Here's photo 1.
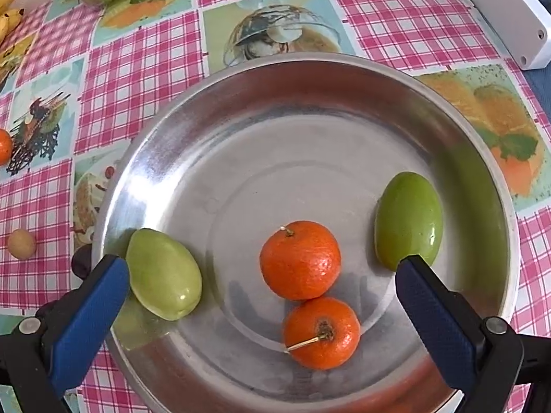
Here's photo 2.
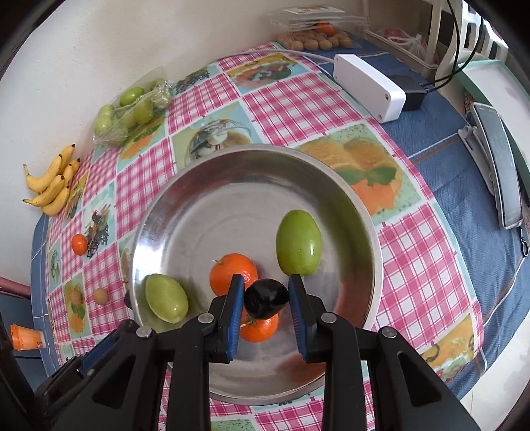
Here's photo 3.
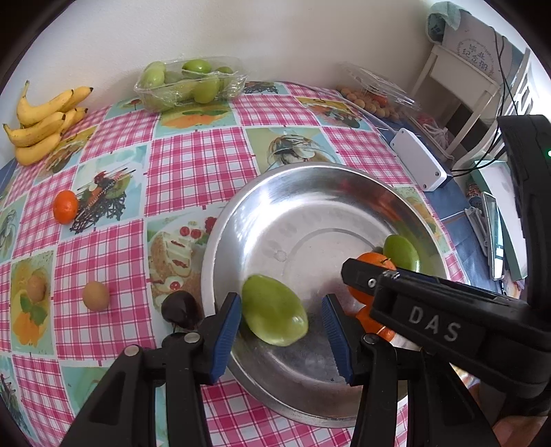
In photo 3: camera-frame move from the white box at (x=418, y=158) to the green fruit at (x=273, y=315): 235 millimeters left, 183 millimeters down and 157 millimeters back
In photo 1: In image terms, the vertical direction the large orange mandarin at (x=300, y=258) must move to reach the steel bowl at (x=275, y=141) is up.
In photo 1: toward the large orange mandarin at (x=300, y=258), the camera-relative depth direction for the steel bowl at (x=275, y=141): closer
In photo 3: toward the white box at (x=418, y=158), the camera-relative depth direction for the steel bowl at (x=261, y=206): farther
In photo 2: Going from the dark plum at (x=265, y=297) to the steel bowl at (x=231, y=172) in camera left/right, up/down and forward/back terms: 34 millimeters left, 98 millimeters up and 90 millimeters forward.
